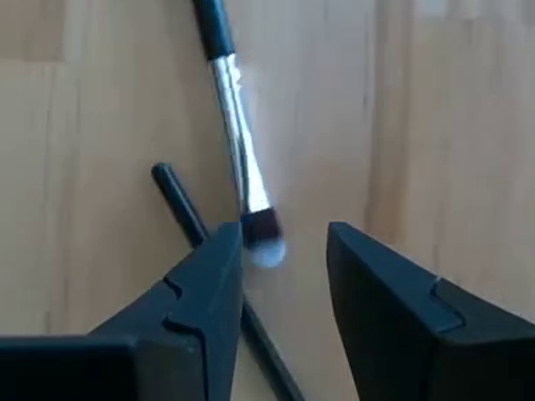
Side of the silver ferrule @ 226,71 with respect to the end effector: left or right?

left

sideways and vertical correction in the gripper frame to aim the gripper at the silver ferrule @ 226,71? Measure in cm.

left 1.6, up 3.5

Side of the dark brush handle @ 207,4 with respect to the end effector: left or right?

left

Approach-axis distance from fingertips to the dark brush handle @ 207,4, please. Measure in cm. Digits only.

3.0

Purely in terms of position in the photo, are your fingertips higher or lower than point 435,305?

higher

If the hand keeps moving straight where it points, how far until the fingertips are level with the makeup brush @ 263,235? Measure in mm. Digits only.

7

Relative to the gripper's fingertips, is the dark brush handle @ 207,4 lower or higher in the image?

higher

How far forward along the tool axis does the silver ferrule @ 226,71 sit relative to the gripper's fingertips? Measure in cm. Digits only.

2.4

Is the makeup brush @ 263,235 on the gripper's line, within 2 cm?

yep

